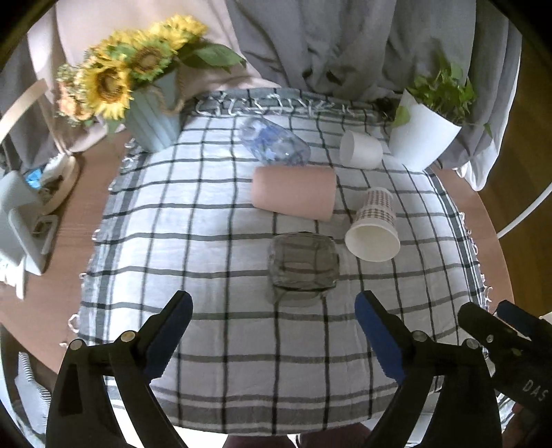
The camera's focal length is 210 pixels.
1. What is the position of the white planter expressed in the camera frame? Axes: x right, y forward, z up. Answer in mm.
285, 322, 179
